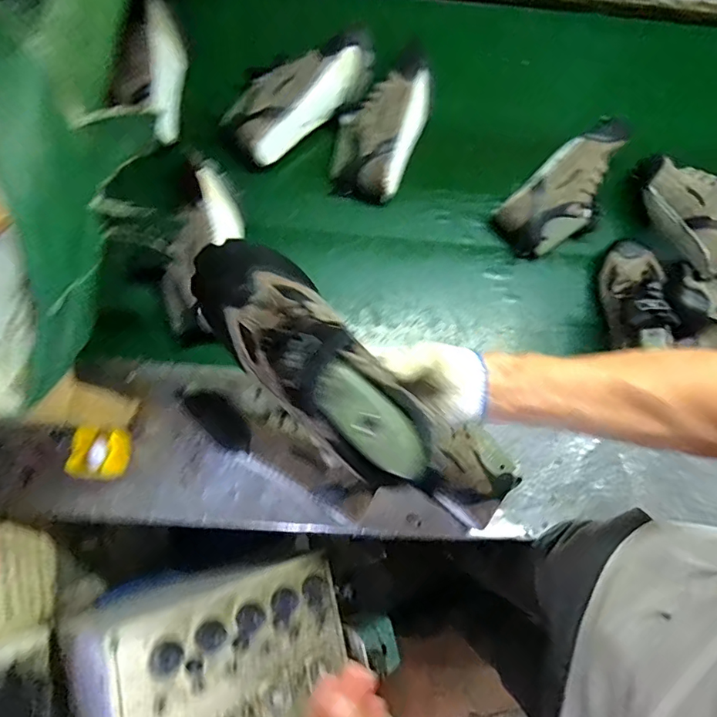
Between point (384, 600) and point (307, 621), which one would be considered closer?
point (307, 621)

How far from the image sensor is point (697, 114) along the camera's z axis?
109.0 cm

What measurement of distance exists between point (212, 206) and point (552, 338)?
0.604m

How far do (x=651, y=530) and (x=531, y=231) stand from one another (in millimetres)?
505

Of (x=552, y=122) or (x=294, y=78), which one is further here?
(x=552, y=122)

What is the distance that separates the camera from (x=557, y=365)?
0.459 m

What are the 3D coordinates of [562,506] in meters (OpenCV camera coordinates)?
(0.309, 0.225, 0.736)

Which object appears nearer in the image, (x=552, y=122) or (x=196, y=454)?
(x=196, y=454)

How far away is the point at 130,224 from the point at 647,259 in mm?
766

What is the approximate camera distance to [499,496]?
672 millimetres

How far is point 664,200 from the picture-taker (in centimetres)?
78.6

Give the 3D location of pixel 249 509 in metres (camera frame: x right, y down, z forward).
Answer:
(-0.157, 0.218, 0.701)

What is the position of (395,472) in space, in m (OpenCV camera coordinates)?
(0.028, 0.085, 0.363)

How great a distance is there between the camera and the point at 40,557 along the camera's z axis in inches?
28.80

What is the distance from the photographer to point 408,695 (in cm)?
128.9

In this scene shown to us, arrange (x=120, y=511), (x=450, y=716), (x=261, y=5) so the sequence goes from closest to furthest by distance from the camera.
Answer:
(x=120, y=511), (x=261, y=5), (x=450, y=716)

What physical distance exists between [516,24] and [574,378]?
82.5 cm

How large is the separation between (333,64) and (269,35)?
26.2 cm

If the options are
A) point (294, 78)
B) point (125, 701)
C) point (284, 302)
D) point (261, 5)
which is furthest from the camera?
point (261, 5)

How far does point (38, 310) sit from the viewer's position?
0.448 metres

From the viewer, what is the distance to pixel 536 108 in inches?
39.31

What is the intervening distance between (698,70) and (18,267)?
4.196ft

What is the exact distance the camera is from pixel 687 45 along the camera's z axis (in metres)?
0.980
